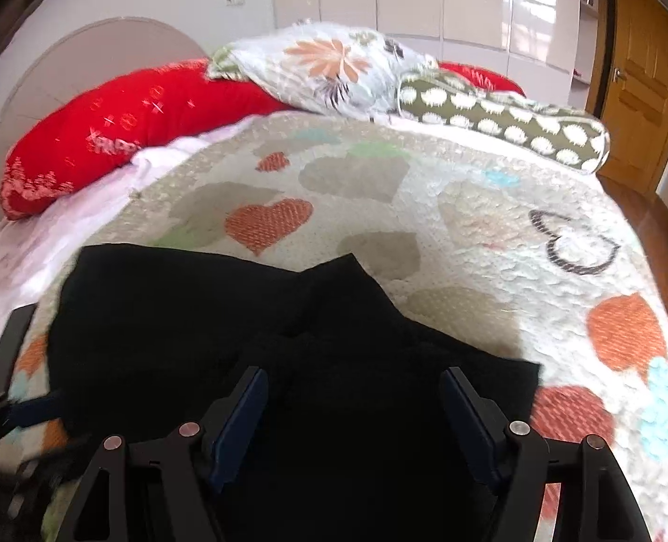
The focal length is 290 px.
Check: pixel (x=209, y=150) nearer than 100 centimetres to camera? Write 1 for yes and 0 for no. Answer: 1
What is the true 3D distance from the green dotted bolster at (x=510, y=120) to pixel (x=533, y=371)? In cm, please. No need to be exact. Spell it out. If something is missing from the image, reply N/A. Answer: Forty-five centimetres.
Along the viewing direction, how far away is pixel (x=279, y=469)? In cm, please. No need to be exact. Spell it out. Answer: Eleven centimetres.
